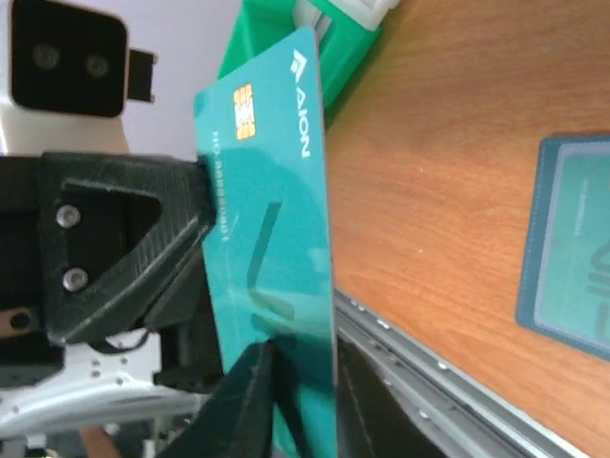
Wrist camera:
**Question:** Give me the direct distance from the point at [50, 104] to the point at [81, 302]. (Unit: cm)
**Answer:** About 8.0 centimeters

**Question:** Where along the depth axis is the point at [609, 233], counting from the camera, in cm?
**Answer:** About 19.6 centimeters

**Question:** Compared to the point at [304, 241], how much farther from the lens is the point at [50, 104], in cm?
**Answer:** About 7.7 centimeters

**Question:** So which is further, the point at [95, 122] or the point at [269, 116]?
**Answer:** The point at [95, 122]

